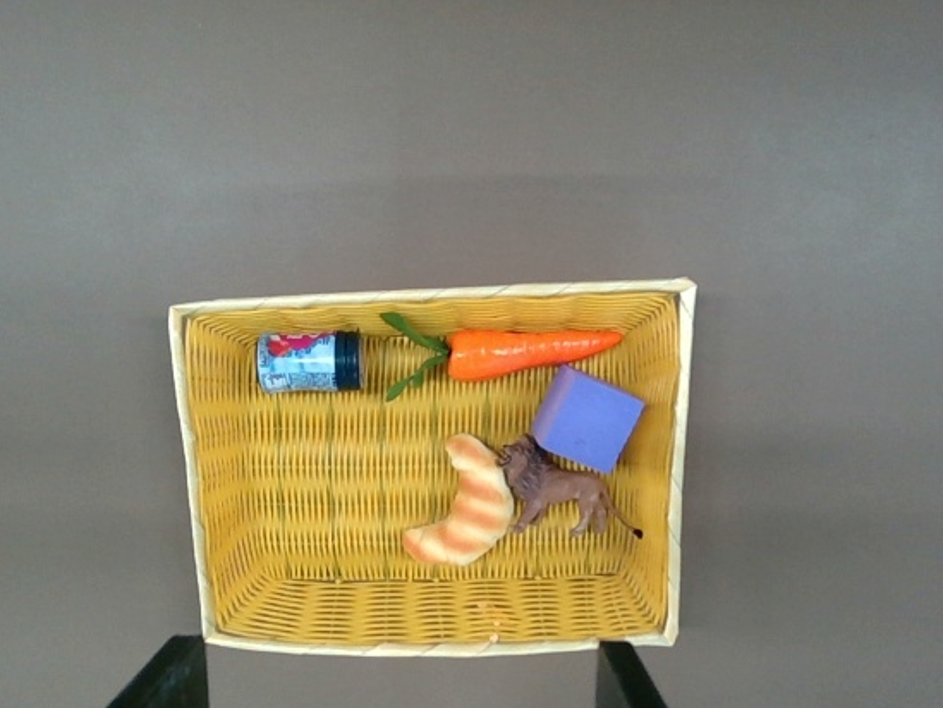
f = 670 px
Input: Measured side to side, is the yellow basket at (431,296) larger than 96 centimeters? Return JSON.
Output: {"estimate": false}
